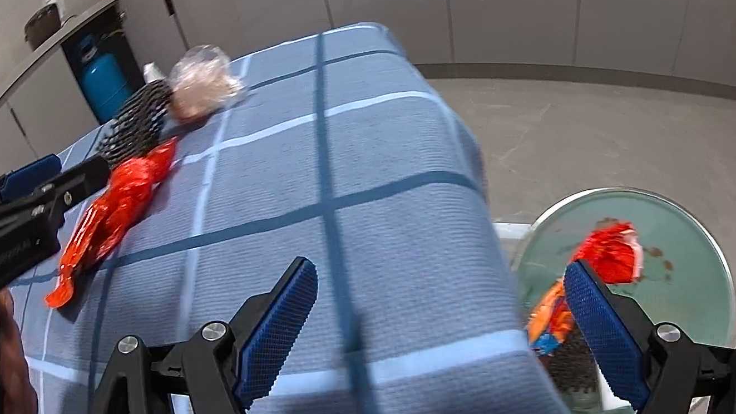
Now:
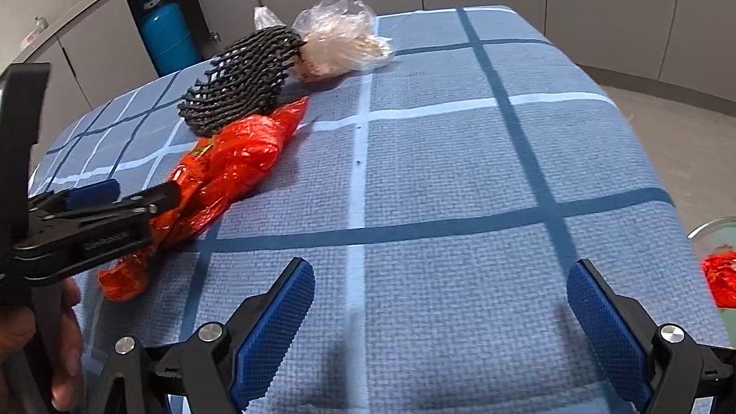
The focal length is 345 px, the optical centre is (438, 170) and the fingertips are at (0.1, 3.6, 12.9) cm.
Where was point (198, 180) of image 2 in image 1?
[103, 213]
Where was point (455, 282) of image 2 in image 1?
[249, 270]
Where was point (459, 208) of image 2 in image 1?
[263, 211]
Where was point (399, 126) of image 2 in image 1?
[238, 151]
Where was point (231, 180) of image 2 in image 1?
[123, 210]
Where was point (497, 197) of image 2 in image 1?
[292, 198]
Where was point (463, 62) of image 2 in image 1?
[301, 85]
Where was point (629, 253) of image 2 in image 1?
[390, 235]
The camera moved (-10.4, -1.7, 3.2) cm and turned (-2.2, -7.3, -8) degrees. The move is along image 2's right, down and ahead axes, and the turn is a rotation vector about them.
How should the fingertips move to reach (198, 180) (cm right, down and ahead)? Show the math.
Same point in image 1: (103, 213)
Lens distortion: too large to triangulate
Estimated depth: about 19.4 cm
Right of the camera: about -16.4 cm
Down from the camera: about 0.6 cm
From the fingertips = (right, down, depth) - fingertips = (-16.4, 0.6, 19.4) - (0.1, 3.6, 12.9) = (-16.5, -3.0, 6.5) cm
Between the fingers? no
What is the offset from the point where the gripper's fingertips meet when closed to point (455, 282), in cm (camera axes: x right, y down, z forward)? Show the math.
Same point in image 1: (249, 270)
Lens distortion: too large to triangulate
Estimated depth: about 15.8 cm
Right of the camera: about 0.8 cm
Down from the camera: about 5.3 cm
From the fingertips = (right, down, depth) - fingertips = (0.8, 5.3, 15.8) - (0.1, 3.6, 12.9) = (0.7, 1.7, 2.9) cm
Between the fingers? no
